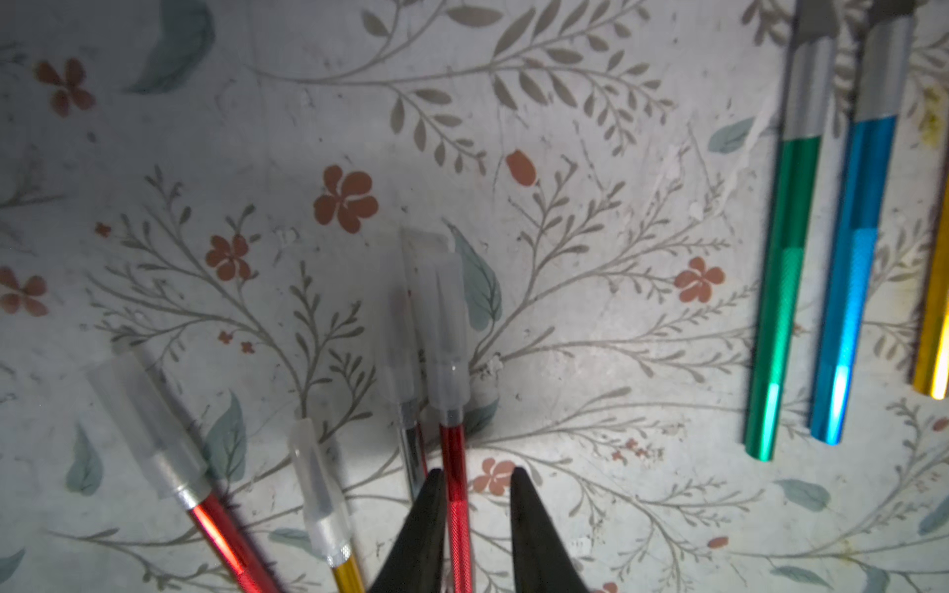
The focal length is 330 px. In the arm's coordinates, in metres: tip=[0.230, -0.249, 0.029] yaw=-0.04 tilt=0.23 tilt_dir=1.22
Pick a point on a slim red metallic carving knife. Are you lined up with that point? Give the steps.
Slim red metallic carving knife: pixel (455, 512)
Spot straight below the gripper: (471, 455)
Offset right in the picture ≈ -0.005 m
Offset up in the picture ≈ -0.017 m
Picture right, in the arm's axes = (cos(yaw), sin(yaw)) = (cos(-0.04), sin(-0.04)) = (0.999, -0.040)
Picture up, in the arm's axes = (-sin(yaw), cos(yaw)) = (0.040, 0.999)
Move = offset right × picture right + offset up × picture up = -0.005 × (0.999, -0.040) + (-0.017) × (0.040, 0.999) = (-0.006, -0.017) m
Goal = tip + move = (0.230, -0.249) + (-0.006, -0.017) = (0.224, -0.266) m
Distance to move = √((-0.006)² + (-0.017)²) = 0.018 m
Lined up (within 0.02 m)? 0.018 < 0.02, so yes
